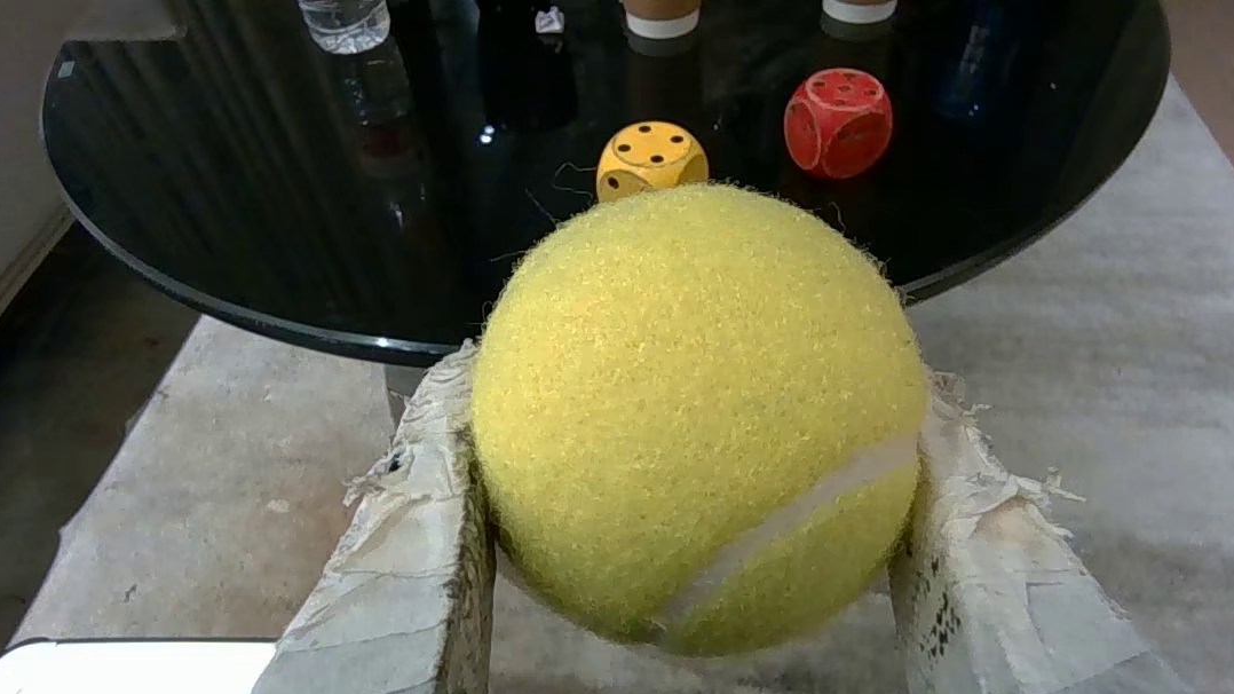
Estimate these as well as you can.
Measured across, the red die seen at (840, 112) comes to 6 cm.
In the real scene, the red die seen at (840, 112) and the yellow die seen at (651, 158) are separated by 12 cm, point to point.
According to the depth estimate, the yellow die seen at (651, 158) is 41 cm from the camera.
